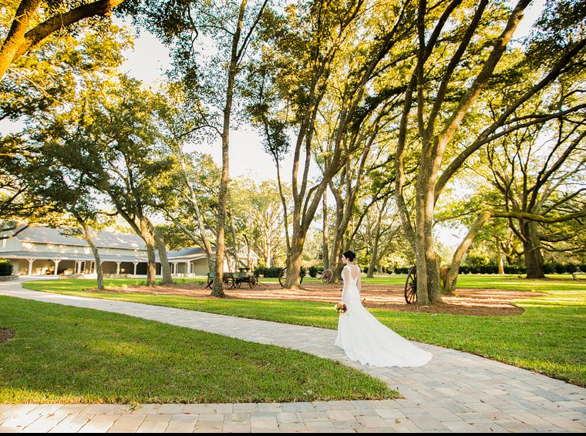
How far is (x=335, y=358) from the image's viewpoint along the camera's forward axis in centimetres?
523

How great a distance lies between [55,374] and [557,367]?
23.2 feet

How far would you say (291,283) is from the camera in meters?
18.9

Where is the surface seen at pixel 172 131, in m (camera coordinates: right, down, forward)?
(-7.31, -5.21, 19.38)

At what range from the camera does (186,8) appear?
8613 millimetres

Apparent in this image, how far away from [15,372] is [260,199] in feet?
120

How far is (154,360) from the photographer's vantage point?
15.8ft

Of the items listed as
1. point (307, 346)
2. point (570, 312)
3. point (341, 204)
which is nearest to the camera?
point (307, 346)

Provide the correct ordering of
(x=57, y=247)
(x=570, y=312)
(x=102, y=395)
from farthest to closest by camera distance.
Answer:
1. (x=57, y=247)
2. (x=570, y=312)
3. (x=102, y=395)

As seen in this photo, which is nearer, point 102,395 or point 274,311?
point 102,395

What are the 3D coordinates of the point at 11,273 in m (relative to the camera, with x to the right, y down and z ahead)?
(-24.89, 4.94, 27.20)

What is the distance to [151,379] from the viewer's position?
3.99 m

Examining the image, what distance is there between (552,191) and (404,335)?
28.3 meters

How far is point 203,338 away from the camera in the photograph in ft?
20.6

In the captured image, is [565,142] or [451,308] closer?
[451,308]

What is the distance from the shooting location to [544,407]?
3.44 meters

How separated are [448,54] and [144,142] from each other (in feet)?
58.1

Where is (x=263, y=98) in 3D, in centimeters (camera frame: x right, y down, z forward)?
(-166, -655, 1801)

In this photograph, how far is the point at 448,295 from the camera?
14102mm

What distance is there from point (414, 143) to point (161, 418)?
2217cm

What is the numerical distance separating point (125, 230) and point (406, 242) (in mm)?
42055

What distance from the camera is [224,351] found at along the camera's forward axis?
5353mm

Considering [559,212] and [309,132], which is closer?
[309,132]
